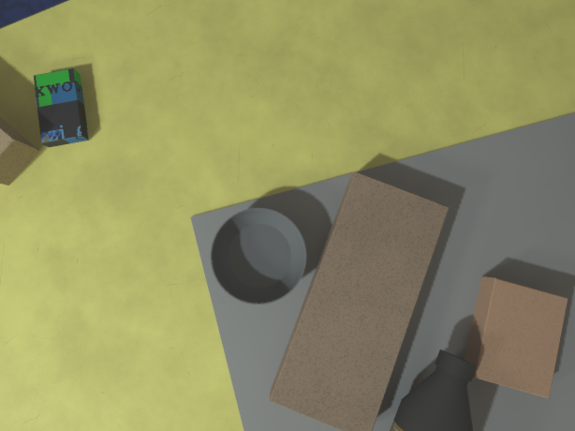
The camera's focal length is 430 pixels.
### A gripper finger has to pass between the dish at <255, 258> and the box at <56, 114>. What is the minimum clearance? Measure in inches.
6.2

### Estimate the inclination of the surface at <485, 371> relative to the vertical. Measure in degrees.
90

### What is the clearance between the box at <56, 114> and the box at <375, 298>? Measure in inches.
9.7

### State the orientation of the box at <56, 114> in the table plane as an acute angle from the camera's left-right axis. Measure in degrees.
79

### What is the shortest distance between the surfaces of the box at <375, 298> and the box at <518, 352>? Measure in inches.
2.3

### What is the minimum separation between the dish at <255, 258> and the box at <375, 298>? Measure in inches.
0.4

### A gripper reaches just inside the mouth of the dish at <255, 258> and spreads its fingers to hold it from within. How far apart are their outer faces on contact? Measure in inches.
3.2

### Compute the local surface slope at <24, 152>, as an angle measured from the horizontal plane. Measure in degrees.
90

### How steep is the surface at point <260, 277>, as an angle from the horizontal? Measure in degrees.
0

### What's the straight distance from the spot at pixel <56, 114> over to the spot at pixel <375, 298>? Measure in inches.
13.2

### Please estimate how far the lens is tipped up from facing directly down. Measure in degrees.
6

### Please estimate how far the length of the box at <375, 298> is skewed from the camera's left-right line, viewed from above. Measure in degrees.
69

